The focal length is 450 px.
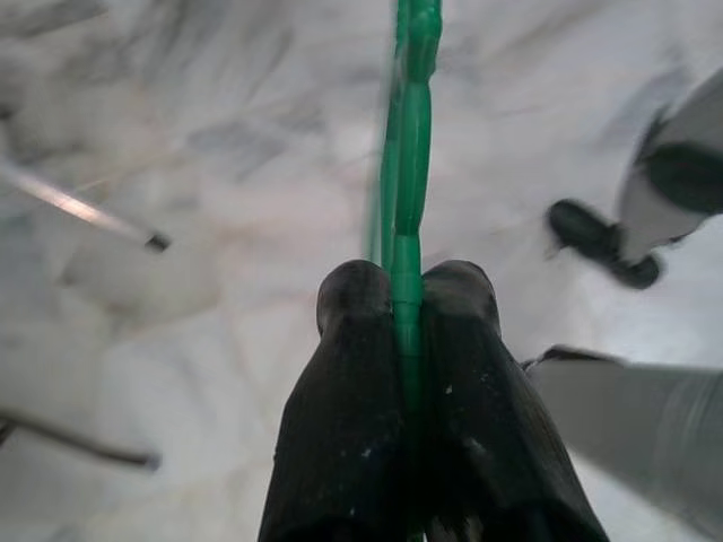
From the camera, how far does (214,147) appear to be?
823 millimetres

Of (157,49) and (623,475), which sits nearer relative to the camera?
(623,475)

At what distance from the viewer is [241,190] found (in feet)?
2.66

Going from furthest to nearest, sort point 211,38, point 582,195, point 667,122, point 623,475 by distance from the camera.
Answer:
point 211,38 → point 582,195 → point 667,122 → point 623,475

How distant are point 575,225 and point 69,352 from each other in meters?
0.90

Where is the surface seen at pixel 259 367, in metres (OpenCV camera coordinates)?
(-0.176, 0.158, 0.771)

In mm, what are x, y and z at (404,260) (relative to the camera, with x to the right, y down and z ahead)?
(8, -3, 84)

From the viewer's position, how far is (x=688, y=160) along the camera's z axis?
13.62 inches

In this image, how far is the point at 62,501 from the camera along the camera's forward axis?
2.658 feet

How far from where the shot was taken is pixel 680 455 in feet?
0.68

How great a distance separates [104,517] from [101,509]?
0.01 metres

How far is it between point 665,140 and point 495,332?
0.38 meters

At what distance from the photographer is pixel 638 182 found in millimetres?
410

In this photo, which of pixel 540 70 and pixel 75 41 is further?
pixel 75 41

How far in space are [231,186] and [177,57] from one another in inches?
10.95

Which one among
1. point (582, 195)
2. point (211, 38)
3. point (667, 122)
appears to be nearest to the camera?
point (667, 122)

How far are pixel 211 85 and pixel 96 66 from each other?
0.789ft

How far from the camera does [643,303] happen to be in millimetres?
683

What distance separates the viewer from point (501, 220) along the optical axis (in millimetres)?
717

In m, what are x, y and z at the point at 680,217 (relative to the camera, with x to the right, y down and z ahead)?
(0.283, -0.052, 0.399)

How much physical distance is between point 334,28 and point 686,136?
659 mm

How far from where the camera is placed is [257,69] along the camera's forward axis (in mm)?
828
